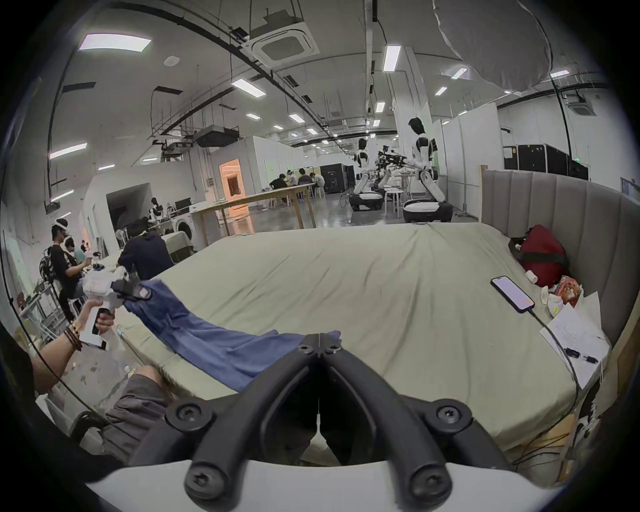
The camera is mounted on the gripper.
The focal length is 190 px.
[request] From the camera's point of view, is the spot at pixel x=392, y=349 more than 8 inches away? Reply YES or NO.
[reply] YES.
[request] By how much does the camera's distance to the spot at pixel x=414, y=253 exceed its distance to the spot at pixel x=410, y=392?
[reply] Approximately 18.2 inches.
[request] At what distance from the camera does the spot at pixel x=187, y=170 appear?
[reply] It's about 243.6 inches away.
[request] How much is the distance from the spot at pixel x=187, y=170 to the spot at pixel x=410, y=392?
[reply] Straight line: 360.2 inches.
